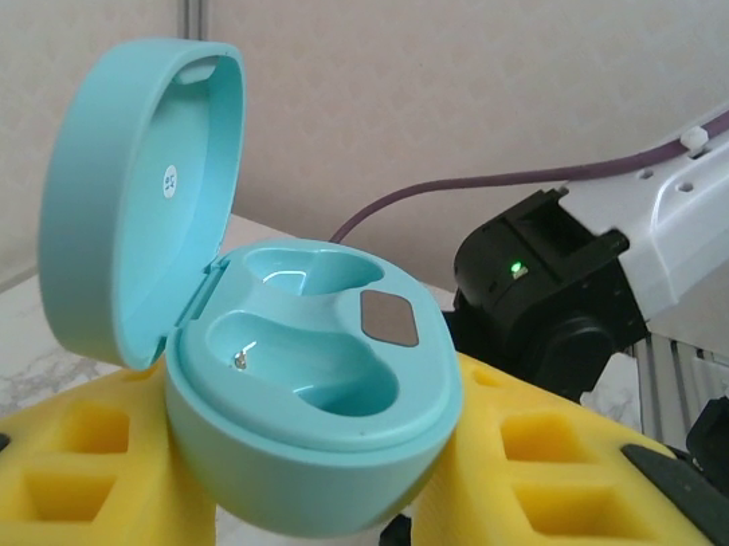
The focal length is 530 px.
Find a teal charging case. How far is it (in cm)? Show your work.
Location: (265, 431)
Endpoints: (72, 100), (397, 510)
Size in pixels = sqrt((397 - 72)^2 + (510 - 100)^2) = 523 px
True size: about 6.9 cm
Distance from the camera = focal length * true size / size in pixels = 530 * 6.9 / 523 = 7.0 cm
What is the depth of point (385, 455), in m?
0.064
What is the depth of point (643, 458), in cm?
6.4
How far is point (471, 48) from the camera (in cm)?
66.2
